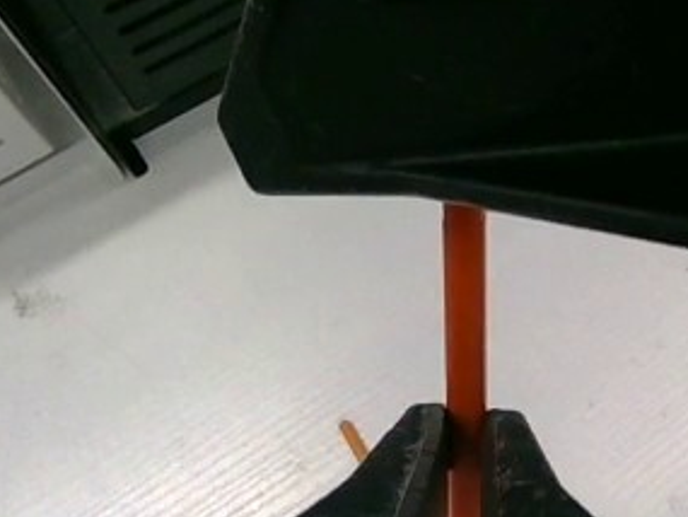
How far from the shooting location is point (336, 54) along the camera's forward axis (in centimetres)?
10.0

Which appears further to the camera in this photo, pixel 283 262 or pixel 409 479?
pixel 283 262

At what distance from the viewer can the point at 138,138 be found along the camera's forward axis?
0.44m

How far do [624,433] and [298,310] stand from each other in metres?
0.14

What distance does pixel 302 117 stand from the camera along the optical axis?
10.8 cm

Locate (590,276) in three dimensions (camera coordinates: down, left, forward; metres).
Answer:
(0.007, -0.101, 0.379)

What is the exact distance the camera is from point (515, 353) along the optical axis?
1.220ft

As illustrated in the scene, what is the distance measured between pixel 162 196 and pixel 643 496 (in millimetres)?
237

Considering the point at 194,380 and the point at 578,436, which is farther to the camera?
the point at 194,380

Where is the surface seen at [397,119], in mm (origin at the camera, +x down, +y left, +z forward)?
(-14, -6, 100)

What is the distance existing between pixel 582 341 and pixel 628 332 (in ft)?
0.06

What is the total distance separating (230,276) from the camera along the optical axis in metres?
0.41

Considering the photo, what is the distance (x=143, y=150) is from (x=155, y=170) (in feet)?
0.04

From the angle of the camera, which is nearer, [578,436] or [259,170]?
[259,170]

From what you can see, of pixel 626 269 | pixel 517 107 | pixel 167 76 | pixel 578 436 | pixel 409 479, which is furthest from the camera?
pixel 167 76

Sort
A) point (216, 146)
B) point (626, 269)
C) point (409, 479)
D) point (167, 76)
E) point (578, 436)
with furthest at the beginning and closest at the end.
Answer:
point (216, 146)
point (167, 76)
point (626, 269)
point (578, 436)
point (409, 479)

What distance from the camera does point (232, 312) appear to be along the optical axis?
1.311ft

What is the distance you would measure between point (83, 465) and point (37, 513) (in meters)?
0.02

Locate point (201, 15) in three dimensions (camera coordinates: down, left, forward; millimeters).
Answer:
(-93, 53, 385)

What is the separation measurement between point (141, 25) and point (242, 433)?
15.9 centimetres

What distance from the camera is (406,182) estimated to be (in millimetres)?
102

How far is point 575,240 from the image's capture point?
38.7cm

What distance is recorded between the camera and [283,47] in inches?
4.11
